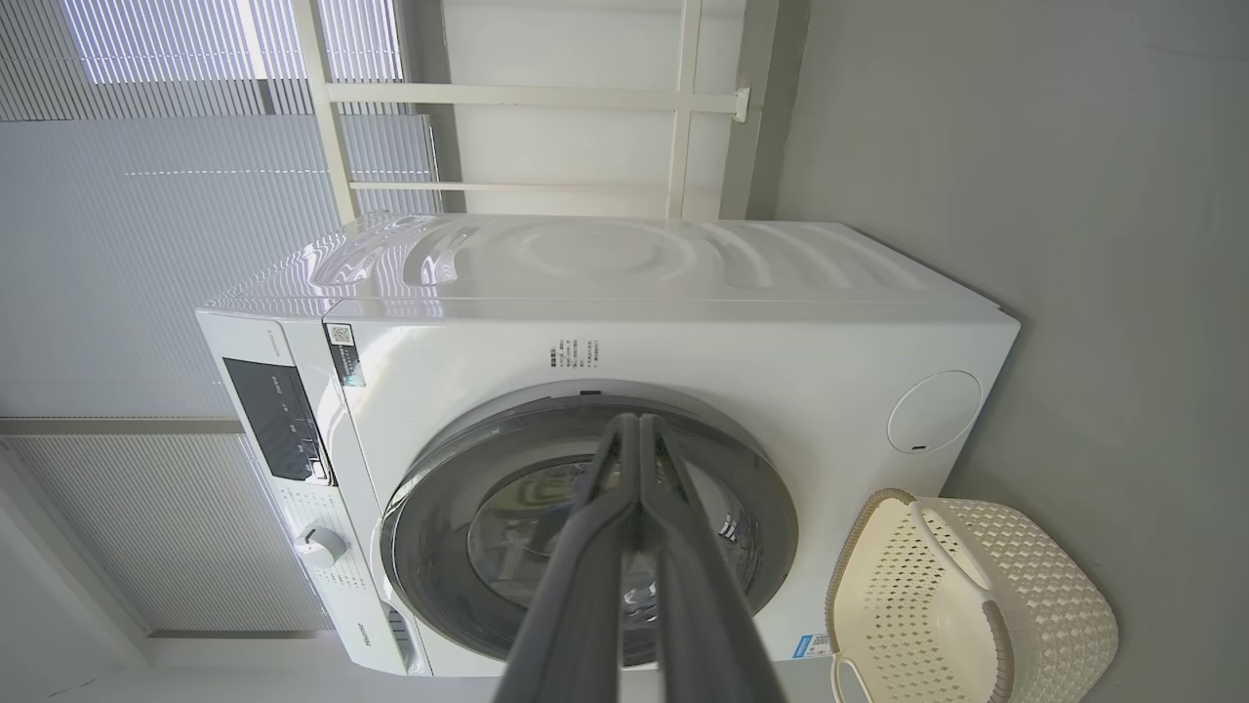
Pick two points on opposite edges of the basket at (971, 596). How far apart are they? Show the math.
Real size ~ 28.1 cm
Opposite edges: (828, 596), (1102, 596)
Size in the image = 1102 - 828 = 274 px
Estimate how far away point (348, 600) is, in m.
0.616
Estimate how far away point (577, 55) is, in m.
1.036
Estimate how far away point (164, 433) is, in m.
1.416
